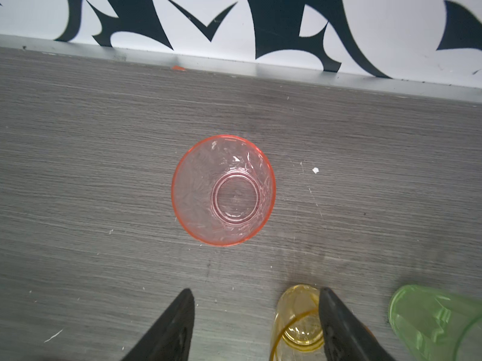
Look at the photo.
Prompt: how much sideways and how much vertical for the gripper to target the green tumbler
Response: right by 5.7 inches / down by 2.8 inches

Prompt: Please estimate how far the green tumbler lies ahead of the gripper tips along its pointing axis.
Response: roughly 1.0 inches

